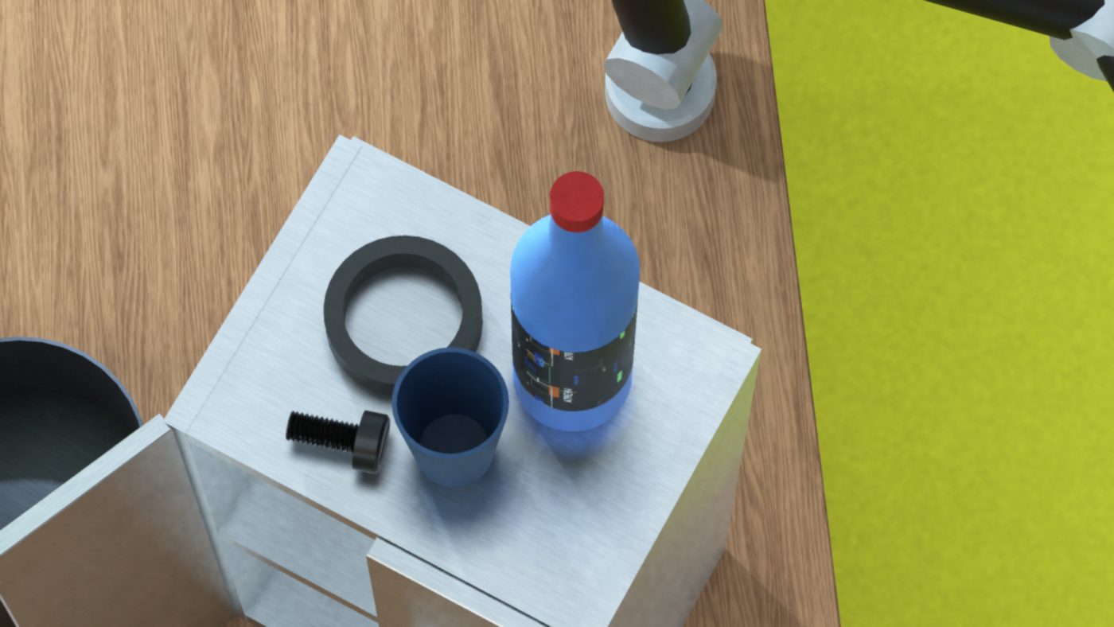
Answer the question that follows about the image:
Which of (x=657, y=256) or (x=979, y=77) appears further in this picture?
(x=979, y=77)

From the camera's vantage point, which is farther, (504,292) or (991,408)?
(991,408)

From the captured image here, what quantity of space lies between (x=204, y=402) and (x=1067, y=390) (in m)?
1.59

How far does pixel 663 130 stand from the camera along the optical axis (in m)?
2.65

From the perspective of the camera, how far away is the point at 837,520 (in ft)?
11.33

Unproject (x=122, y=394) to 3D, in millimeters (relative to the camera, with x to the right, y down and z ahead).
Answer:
(-325, 60, 2488)

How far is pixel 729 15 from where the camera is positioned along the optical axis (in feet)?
8.89

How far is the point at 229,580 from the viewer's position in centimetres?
243.3

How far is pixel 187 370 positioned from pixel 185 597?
0.26 m

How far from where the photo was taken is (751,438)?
101.81 inches

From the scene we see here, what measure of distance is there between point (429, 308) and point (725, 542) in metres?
0.48

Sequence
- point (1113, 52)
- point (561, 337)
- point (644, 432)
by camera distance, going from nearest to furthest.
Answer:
point (561, 337), point (644, 432), point (1113, 52)

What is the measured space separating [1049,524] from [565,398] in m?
1.51

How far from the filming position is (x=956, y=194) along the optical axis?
3.58 metres

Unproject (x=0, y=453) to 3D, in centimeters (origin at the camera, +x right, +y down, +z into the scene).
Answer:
(-43.1, 10.9, 257.5)

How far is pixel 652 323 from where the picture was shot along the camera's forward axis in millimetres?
2129

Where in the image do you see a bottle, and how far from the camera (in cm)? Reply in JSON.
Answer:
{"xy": [574, 309], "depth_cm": 191.5}

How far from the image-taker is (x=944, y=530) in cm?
345.1

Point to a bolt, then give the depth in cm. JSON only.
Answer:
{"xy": [344, 437], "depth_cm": 207.3}
